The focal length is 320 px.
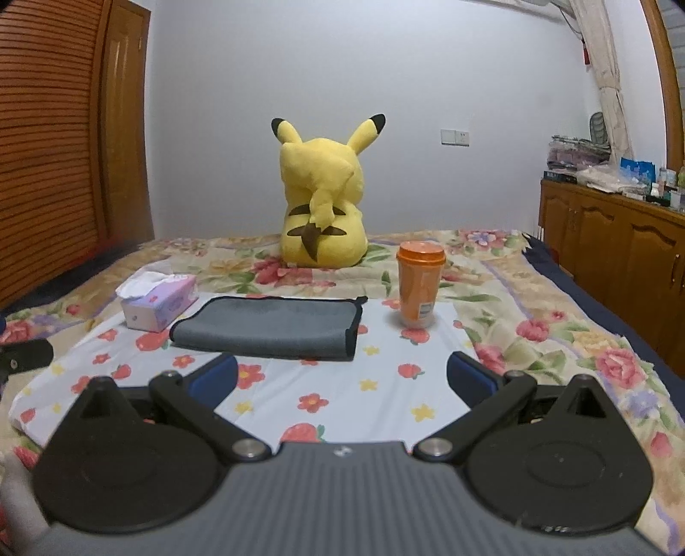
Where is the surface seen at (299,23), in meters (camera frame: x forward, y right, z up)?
(1.392, -0.266, 1.510)

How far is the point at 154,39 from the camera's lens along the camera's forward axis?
1.395 meters

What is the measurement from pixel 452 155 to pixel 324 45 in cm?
98.2

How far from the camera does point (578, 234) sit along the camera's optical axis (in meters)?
1.288

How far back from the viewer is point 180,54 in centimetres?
145.7

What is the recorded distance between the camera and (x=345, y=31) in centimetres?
140.6

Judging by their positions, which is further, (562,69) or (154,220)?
(154,220)

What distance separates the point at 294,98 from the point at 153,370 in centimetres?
166.9

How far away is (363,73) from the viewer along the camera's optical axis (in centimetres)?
150.6

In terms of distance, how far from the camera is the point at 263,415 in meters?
0.331

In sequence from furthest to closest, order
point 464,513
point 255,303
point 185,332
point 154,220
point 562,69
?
point 154,220 → point 562,69 → point 255,303 → point 185,332 → point 464,513

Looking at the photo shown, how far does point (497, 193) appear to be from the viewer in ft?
5.561

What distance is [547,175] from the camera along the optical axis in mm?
1557

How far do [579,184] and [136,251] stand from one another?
2012mm

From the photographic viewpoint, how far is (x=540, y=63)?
1.338 metres

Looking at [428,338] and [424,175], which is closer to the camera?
[428,338]

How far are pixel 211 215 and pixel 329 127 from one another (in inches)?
36.04

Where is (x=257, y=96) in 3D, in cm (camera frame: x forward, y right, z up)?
(157.6, -51.5, 107.7)

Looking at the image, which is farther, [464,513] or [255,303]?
[255,303]

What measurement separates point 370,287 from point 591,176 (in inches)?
52.64

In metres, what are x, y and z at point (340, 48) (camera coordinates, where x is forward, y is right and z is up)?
(1.451, -0.029, 1.326)

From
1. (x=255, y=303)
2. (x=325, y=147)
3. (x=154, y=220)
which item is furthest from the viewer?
(x=154, y=220)

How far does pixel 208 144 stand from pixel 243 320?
162.1cm
